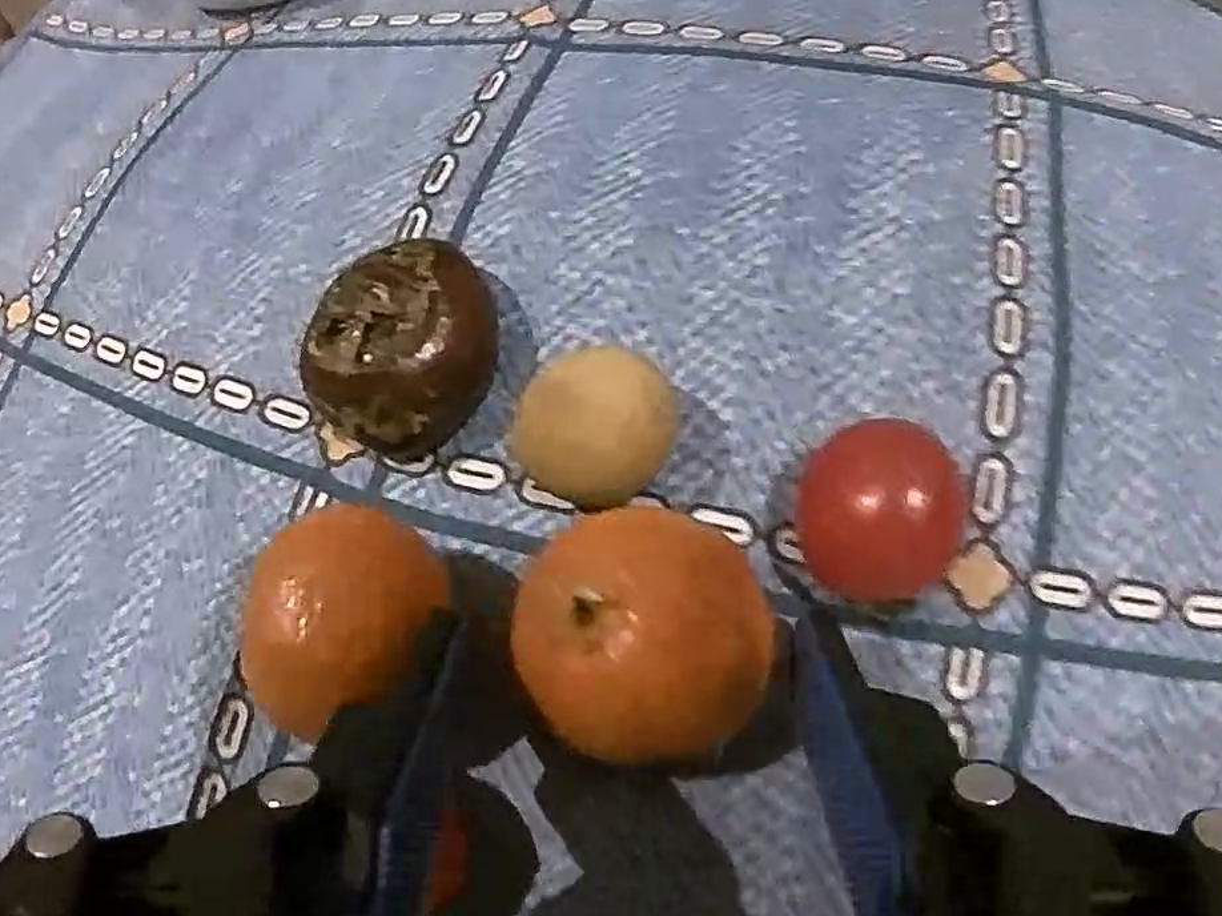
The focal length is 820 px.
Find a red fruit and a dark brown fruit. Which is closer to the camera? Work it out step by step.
Red fruit: at (881, 506), depth ≈ 11.9 cm
Dark brown fruit: at (400, 360), depth ≈ 14.6 cm
Depths: 11.9 < 14.6
Answer: red fruit
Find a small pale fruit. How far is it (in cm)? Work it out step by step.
Location: (595, 426)
Opposite edges: (558, 497), (633, 351)
Span in pixels = √((633 − 558)² + (497 − 351)²) = 164 px
Real span ≈ 2.8 cm
Distance from the camera = focal length × real span / span in pixels = 820 × 2.8 / 164 = 14.0 cm
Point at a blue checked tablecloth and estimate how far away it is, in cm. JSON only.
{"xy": [772, 193], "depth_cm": 17.0}
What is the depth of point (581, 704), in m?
0.109
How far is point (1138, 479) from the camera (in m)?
0.133
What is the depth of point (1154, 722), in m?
0.115
